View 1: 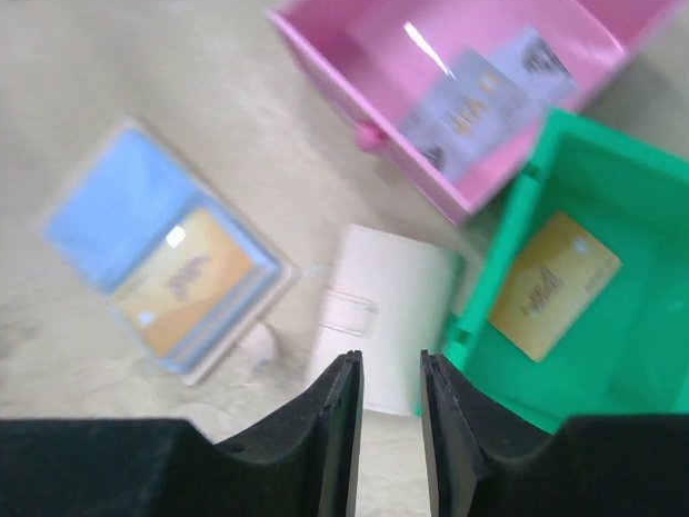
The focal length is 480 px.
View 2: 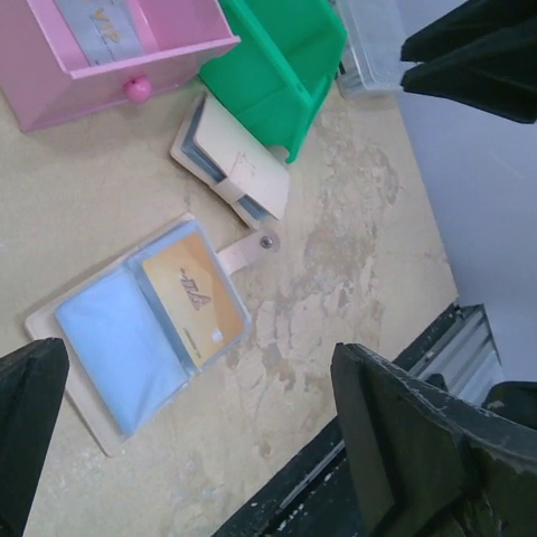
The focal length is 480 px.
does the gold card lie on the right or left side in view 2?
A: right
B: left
B
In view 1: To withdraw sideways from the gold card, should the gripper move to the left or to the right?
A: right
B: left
B
